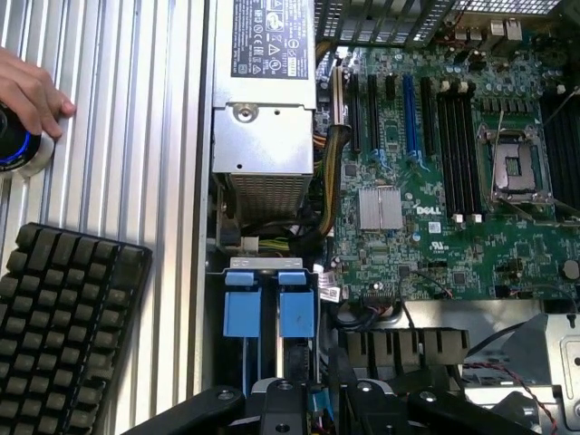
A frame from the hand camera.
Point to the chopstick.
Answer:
no chopstick in view
